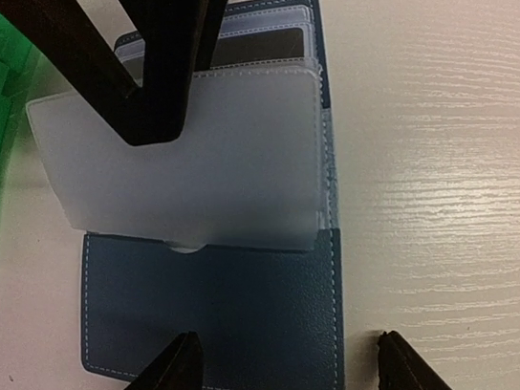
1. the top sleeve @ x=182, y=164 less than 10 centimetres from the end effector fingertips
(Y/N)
Y
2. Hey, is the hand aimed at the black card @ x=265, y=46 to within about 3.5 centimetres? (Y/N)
N
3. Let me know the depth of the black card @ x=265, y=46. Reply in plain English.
From the viewpoint of this photo, the black card @ x=265, y=46 is 12.4 centimetres away.
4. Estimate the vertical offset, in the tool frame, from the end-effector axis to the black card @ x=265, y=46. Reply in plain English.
In gripper coordinates, the vertical correction needed to align with the black card @ x=265, y=46 is 8.5 centimetres up.
